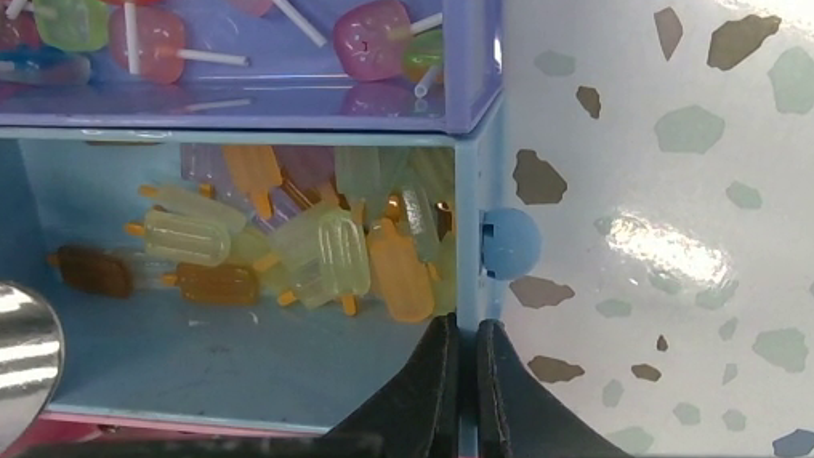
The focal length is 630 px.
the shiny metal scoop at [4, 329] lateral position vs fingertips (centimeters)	11 left
